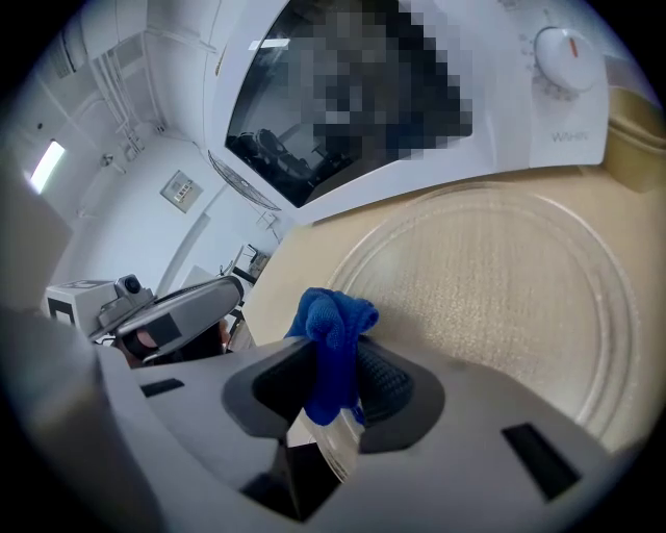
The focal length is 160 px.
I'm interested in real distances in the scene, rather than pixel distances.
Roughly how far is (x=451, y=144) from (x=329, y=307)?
161 mm

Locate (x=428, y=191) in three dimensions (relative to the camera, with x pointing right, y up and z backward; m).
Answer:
(0.100, 0.078, -0.148)

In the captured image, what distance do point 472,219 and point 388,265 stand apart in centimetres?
8.5

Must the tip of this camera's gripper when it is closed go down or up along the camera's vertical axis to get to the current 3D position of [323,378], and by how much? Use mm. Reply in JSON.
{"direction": "down", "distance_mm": 23}

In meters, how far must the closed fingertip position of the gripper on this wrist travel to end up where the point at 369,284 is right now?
0.064

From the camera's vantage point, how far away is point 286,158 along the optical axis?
182 millimetres

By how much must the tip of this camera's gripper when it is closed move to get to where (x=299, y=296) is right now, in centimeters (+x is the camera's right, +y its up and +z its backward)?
(-4.5, 0.6, -11.3)

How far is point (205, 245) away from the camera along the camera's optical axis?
2.035 m

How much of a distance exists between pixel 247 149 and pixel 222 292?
21.1 centimetres

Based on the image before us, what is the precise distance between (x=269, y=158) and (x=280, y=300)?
22.1 cm

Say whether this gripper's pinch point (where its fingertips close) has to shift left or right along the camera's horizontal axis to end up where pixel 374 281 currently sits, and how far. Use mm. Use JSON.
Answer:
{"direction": "right", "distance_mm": 43}

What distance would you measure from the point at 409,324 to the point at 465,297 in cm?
4.3

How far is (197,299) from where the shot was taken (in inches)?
3.42

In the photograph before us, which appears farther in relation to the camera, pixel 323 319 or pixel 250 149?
pixel 250 149

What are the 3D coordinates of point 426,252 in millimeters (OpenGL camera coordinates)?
(76, 9, -122)

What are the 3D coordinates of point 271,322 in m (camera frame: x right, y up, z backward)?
(-0.105, -0.096, -0.237)

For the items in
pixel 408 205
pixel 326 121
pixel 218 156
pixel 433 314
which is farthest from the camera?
pixel 218 156

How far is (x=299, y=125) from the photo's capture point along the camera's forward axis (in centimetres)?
13.4

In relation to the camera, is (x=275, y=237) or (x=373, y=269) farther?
(x=275, y=237)

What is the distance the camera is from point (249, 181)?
0.818 feet

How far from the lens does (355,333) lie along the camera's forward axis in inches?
3.68

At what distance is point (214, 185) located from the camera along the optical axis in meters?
2.036

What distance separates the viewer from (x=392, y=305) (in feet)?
0.391

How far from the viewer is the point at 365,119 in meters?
0.109

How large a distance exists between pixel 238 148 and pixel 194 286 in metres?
0.213

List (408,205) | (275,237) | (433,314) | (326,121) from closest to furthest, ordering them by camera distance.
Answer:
(433,314) < (326,121) < (408,205) < (275,237)

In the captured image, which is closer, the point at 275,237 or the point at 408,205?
the point at 408,205
